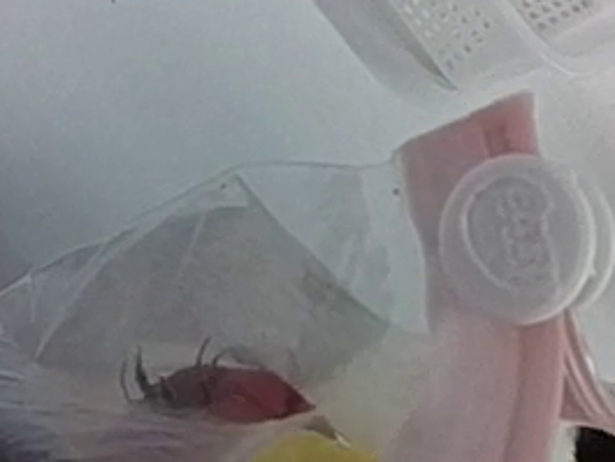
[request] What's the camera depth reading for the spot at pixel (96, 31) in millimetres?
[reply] ~401 mm
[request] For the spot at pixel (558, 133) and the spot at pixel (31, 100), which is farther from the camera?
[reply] the spot at pixel (558, 133)
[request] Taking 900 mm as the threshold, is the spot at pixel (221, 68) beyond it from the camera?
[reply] no
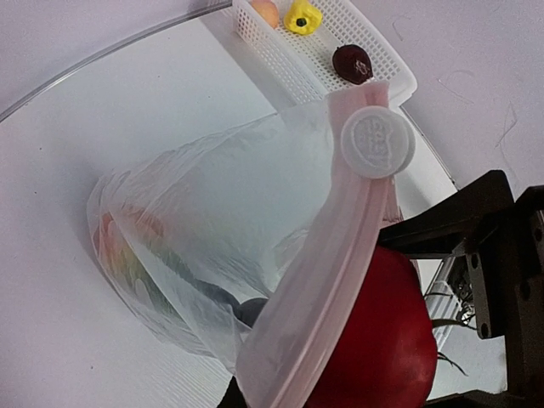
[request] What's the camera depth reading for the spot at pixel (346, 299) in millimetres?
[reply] ~76 mm
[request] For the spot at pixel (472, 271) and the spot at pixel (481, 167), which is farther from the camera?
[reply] the spot at pixel (481, 167)
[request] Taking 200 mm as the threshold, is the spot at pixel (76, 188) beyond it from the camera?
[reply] yes
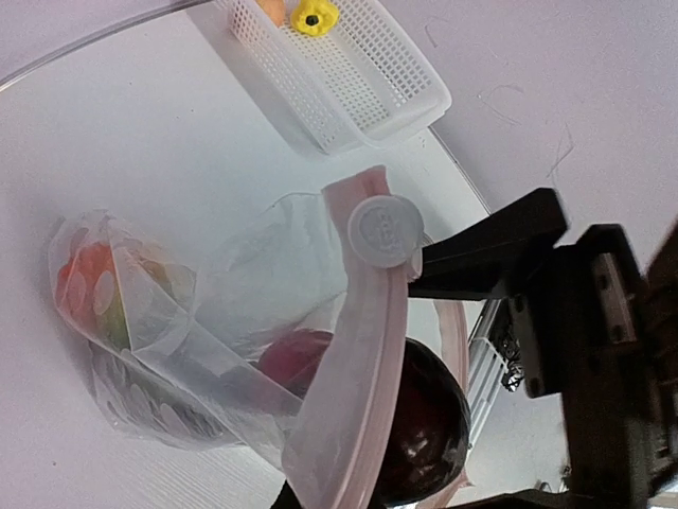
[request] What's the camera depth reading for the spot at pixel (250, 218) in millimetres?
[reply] ~414 mm
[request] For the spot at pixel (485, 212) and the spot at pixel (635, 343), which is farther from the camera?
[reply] the spot at pixel (485, 212)
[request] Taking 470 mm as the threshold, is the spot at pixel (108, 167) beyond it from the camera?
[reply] no
